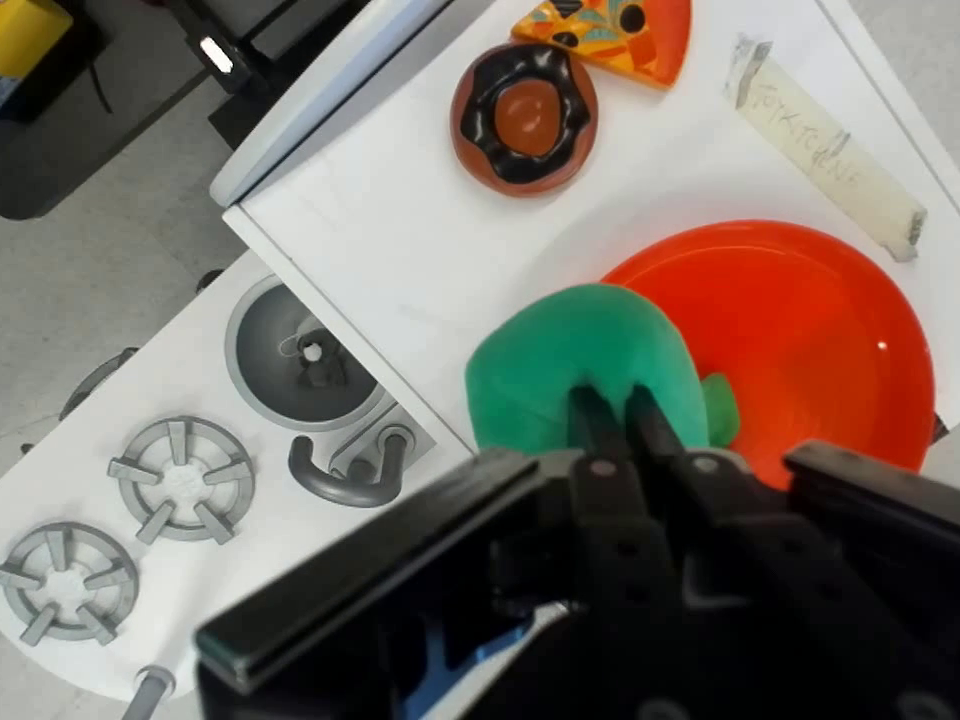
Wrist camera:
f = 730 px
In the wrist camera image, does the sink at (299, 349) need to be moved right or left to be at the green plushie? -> right
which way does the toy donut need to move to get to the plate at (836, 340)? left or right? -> right
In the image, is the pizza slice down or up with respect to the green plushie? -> up
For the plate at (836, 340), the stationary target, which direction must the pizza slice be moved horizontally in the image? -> right
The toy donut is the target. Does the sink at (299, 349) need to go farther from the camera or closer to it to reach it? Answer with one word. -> closer
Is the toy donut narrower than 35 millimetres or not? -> no
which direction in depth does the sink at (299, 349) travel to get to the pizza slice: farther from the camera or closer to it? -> closer
